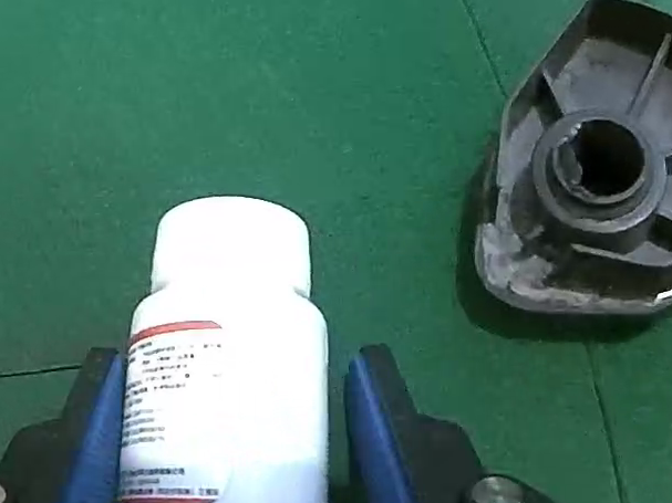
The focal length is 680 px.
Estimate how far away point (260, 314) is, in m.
0.11
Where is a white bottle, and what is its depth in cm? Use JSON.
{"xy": [224, 396], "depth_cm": 10.0}
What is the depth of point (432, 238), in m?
0.14
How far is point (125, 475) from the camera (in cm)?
9.9
